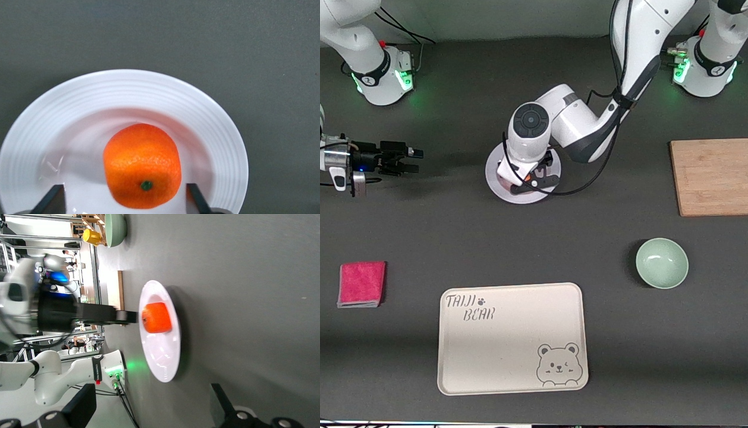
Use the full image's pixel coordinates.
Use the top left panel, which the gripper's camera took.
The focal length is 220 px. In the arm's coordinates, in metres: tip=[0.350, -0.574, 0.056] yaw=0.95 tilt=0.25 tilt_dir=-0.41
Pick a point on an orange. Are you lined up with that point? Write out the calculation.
Orange: at (142, 165)
Where the gripper would land: (126, 199)
Error right in the image ≈ 0.013 m
Error up in the image ≈ 0.028 m
Image right, in the arm's axes = (cos(yaw), sin(yaw)) = (cos(0.95), sin(0.95)) = (0.582, 0.813)
Image up, in the arm's axes = (-sin(yaw), cos(yaw)) = (-0.813, 0.582)
Move = error right · image right + error up · image up = 0.013 · (0.582, 0.813) + 0.028 · (-0.813, 0.582) = (-0.015, 0.027) m
Target = tip + move = (0.350, -0.574) + (-0.015, 0.027) = (0.335, -0.547) m
Distance to move = √((-0.015)² + 0.027²) = 0.031 m
Lined up (within 0.02 m)? 0.031 ≥ 0.02, so no
